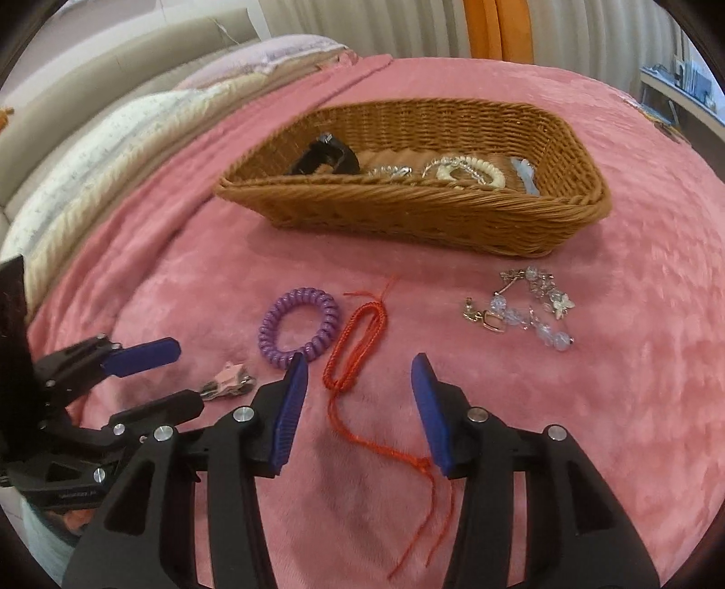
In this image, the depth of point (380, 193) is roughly 14 centimetres.
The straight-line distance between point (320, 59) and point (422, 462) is 124 centimetres.
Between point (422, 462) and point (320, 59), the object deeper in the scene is point (320, 59).
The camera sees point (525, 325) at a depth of 13 centimetres.
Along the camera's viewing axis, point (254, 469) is 6 centimetres out.
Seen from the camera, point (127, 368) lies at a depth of 13 centimetres.
